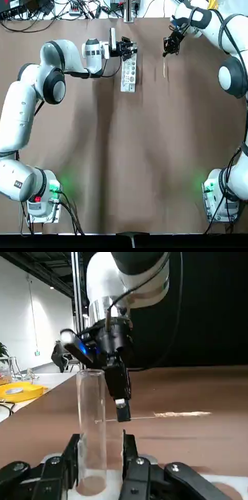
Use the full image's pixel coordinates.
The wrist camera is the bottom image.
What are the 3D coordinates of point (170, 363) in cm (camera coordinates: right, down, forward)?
(29.4, -7.7, 129.7)

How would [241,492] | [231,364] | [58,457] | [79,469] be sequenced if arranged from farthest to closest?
[231,364], [241,492], [79,469], [58,457]

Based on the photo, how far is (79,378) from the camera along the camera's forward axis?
0.126 m

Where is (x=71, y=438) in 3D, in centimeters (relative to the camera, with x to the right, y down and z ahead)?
(-3.7, 4.5, 14.0)

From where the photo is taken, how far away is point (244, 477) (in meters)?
0.283

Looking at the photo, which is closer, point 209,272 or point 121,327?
point 121,327

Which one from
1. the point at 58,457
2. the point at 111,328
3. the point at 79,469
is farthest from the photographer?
the point at 111,328

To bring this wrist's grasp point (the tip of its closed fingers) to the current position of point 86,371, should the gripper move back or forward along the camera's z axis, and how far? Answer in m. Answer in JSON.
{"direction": "back", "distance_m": 0.027}

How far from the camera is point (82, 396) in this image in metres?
0.126

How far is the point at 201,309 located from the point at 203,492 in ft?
4.225

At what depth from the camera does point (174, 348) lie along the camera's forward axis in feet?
4.186

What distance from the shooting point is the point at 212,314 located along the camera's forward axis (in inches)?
47.74

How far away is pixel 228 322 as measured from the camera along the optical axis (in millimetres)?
1212

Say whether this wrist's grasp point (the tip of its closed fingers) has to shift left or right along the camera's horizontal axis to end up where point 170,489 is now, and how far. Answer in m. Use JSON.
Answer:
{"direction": "right", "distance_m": 0.037}

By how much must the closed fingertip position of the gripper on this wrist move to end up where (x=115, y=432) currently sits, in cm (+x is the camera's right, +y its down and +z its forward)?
(-0.2, 7.0, 27.8)

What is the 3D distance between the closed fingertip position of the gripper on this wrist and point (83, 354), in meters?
0.197

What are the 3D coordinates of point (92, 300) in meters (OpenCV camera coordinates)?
(-0.060, -0.143, 0.379)

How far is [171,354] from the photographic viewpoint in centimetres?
128.5

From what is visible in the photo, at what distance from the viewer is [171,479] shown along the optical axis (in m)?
0.097

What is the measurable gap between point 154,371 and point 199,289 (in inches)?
21.73

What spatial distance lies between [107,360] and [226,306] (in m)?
1.137

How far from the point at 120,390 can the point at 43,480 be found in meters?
0.235

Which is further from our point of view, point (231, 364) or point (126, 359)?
point (231, 364)

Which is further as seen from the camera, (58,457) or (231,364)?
(231,364)

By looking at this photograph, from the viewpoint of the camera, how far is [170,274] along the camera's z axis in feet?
3.915

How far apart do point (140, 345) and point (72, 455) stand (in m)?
1.207

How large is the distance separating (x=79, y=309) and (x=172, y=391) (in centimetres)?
81.0
